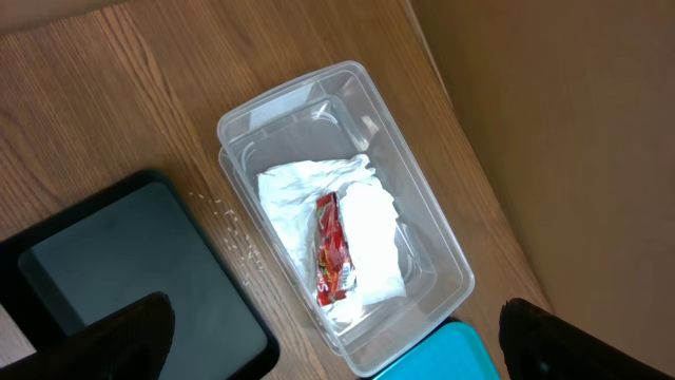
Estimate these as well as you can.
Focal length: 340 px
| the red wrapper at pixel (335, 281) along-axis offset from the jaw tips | 9.8 in. |
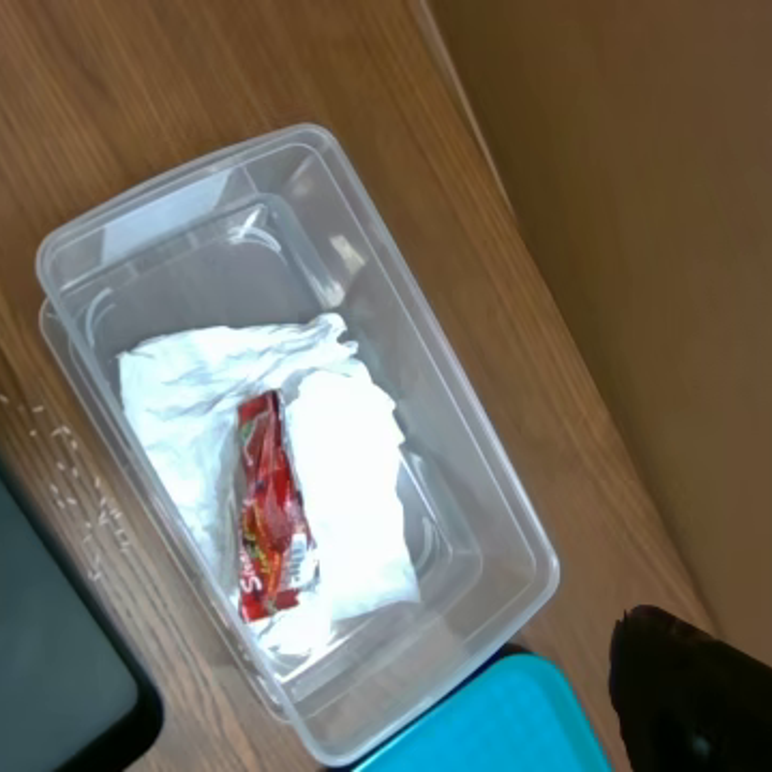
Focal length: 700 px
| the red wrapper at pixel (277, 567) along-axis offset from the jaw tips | 9.9 in. |
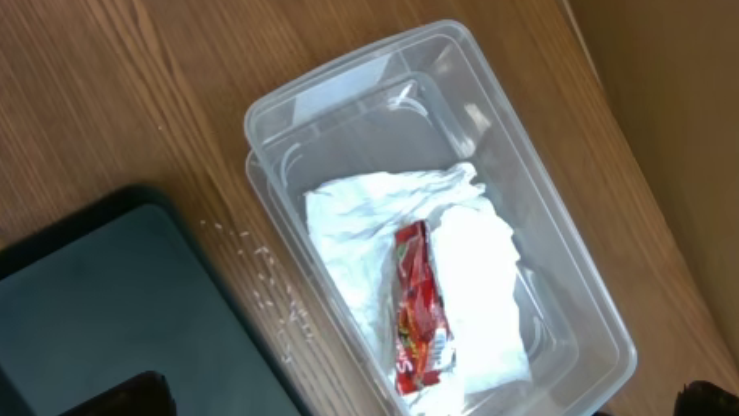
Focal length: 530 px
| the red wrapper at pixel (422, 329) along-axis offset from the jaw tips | 10.3 in. |
